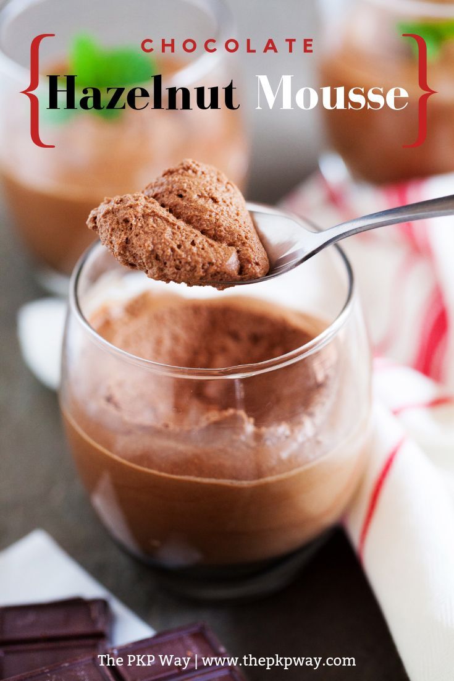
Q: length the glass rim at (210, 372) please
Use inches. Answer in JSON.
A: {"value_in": 2.4}
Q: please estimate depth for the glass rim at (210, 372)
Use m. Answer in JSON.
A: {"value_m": 0.277}
